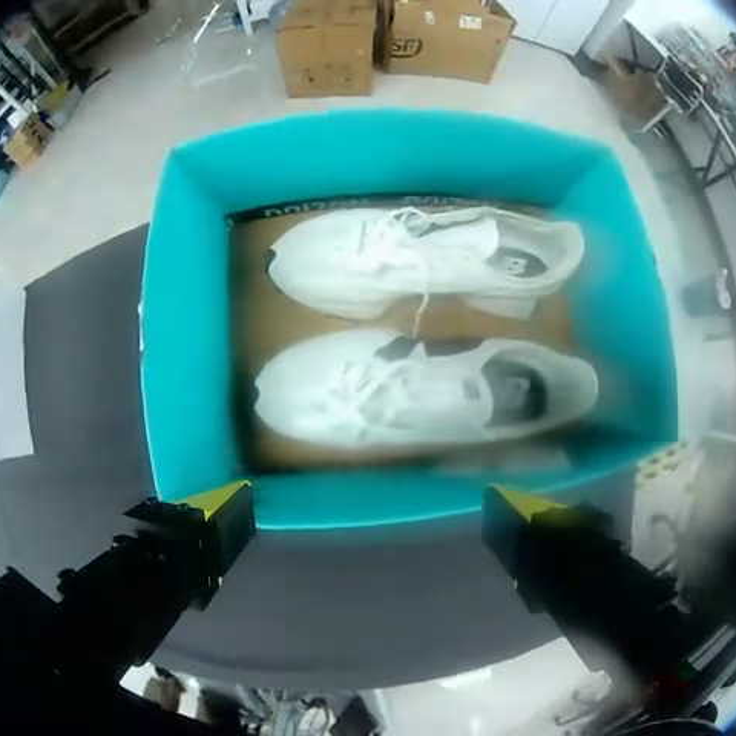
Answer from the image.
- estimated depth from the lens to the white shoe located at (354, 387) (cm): 24
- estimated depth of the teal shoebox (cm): 23
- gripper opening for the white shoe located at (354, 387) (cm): 8
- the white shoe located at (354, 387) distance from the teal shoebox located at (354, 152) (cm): 20
